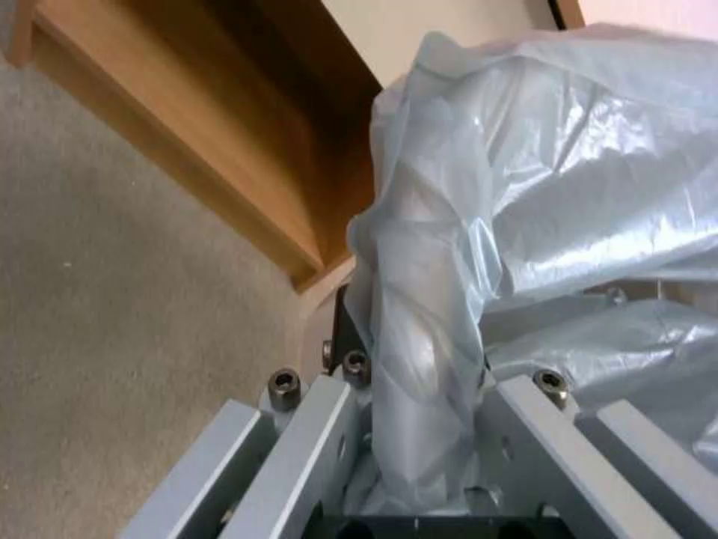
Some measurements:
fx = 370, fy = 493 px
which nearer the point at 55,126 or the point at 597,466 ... point at 597,466
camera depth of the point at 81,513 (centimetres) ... 30.6
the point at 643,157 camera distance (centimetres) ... 11.8
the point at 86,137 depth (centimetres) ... 39.3
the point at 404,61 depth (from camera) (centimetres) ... 33.2
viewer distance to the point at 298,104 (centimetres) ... 60.1
